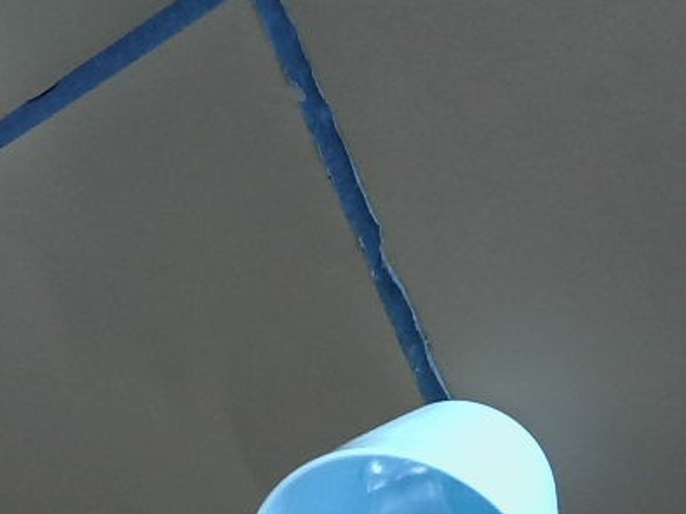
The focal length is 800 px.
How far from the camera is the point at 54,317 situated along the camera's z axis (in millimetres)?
310

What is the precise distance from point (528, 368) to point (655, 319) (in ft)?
0.130

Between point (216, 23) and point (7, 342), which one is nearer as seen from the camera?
point (216, 23)

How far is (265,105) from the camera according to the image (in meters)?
0.271

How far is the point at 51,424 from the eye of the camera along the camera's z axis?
316mm

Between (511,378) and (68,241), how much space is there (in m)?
0.171

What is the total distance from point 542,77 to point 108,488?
21.8 cm

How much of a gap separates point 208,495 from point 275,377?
0.181 feet

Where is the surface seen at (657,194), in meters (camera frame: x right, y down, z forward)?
(0.089, -0.018, 0.231)

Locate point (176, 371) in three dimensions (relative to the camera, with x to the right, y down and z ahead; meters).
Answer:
(-0.061, 0.042, 0.293)

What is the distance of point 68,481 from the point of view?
1.035 ft

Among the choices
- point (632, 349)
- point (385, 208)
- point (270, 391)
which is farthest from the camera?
point (270, 391)

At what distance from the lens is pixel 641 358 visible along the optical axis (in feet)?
0.776

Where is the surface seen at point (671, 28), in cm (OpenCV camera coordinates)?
(9.0, -6.3, 22.6)

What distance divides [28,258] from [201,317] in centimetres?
7.8

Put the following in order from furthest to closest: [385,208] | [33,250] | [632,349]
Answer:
[33,250] > [385,208] > [632,349]

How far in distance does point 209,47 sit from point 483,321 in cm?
12.9

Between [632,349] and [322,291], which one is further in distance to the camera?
[322,291]

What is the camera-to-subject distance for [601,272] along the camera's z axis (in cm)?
23.8

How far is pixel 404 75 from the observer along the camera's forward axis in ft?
0.831

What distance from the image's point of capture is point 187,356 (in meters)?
0.291

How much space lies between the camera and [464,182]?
0.820ft
